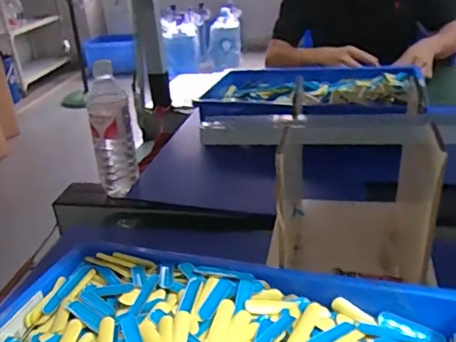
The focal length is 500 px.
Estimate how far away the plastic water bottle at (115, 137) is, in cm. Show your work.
Opposite edges: (101, 60), (121, 198)
True size ≈ 23.1 cm
Size in pixels = √((121 - 101)² + (198 - 60)²) = 139 px
Depth = focal length × true size / size in pixels = 500 × 23.1 / 139 = 83.1 cm
